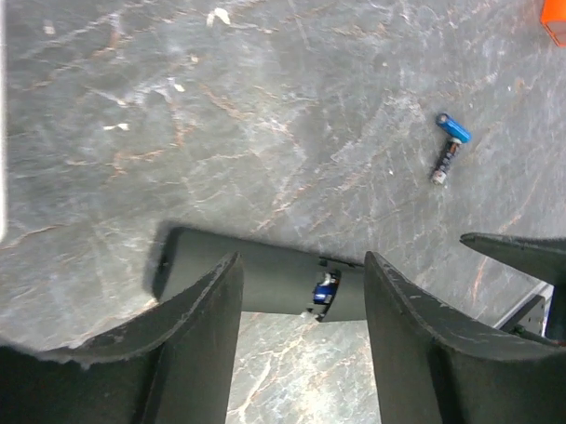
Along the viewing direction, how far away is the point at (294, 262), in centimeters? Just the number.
23.5

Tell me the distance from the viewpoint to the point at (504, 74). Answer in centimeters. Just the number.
36.8

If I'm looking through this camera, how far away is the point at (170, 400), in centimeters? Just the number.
6.9

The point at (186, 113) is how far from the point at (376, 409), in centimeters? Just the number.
28.8

